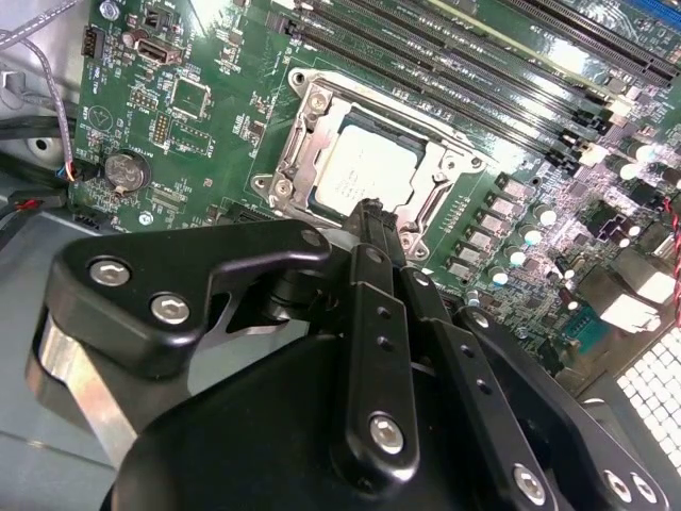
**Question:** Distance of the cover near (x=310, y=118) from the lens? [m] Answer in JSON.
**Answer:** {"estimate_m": 0.199}

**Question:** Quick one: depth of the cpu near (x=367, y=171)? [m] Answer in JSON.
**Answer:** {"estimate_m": 0.205}

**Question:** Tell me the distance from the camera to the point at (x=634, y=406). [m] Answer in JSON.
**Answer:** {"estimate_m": 0.205}

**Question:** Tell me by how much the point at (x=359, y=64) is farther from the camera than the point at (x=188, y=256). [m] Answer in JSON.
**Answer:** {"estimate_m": 0.099}

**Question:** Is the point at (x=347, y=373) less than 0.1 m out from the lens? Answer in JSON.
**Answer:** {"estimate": true}

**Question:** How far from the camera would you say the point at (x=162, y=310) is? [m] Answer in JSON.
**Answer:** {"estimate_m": 0.072}

